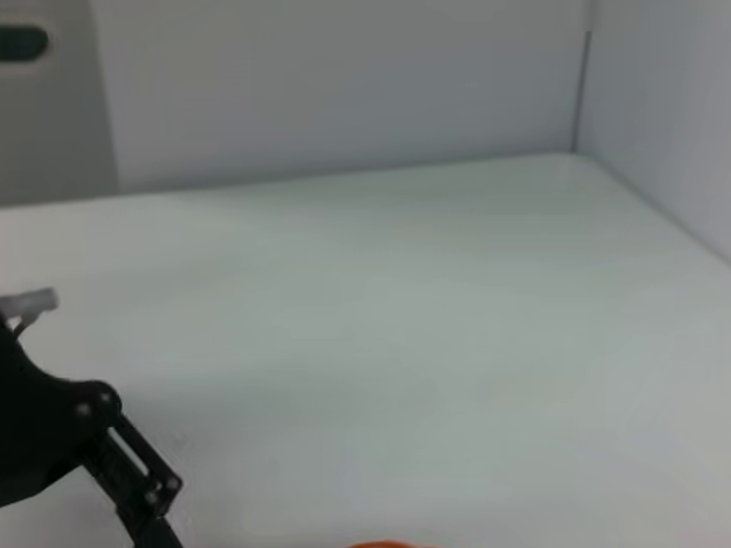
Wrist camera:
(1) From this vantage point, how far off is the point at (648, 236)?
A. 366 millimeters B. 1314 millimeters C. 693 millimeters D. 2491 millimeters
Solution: C.
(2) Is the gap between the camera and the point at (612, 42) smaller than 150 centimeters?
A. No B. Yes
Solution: B.
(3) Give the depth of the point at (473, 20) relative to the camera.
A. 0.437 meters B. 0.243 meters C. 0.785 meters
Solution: C.
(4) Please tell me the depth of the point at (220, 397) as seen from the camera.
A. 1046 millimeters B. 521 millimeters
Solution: B.
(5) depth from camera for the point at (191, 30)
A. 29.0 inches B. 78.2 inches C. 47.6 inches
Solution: A.
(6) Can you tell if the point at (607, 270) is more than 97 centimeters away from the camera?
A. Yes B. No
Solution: B.
